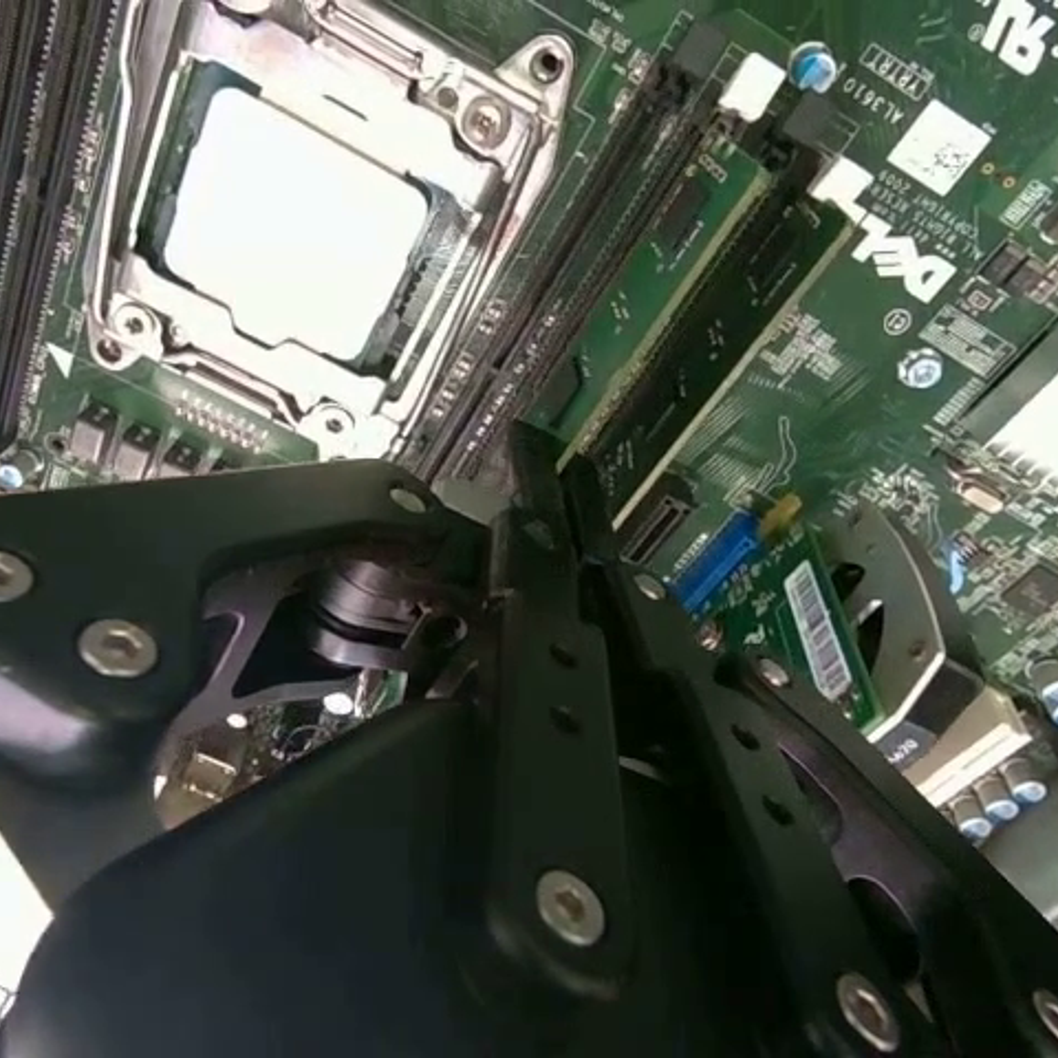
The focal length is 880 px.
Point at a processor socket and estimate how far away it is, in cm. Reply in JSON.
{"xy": [338, 181], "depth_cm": 16.0}
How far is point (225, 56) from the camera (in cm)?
15.0
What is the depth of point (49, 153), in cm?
16.7
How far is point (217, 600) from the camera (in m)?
0.092
